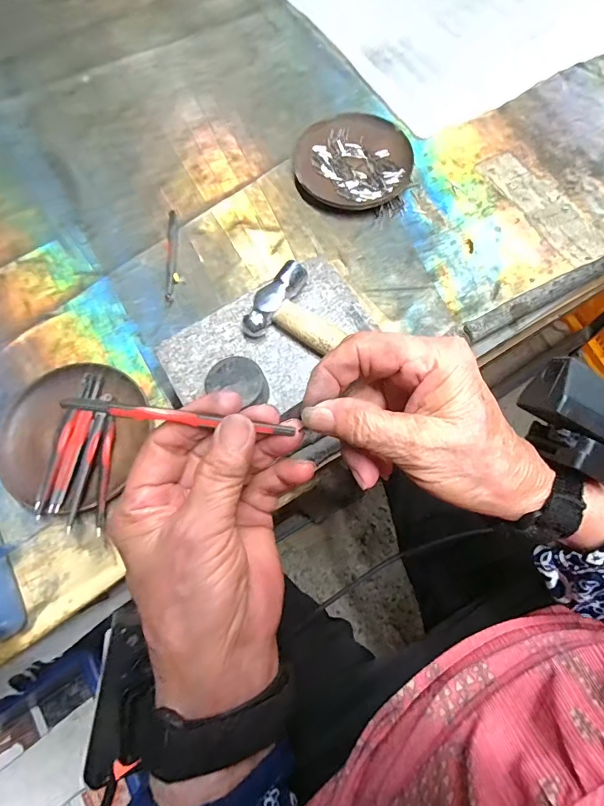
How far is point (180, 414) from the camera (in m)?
0.198
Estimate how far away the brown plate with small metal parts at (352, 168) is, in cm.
43.1
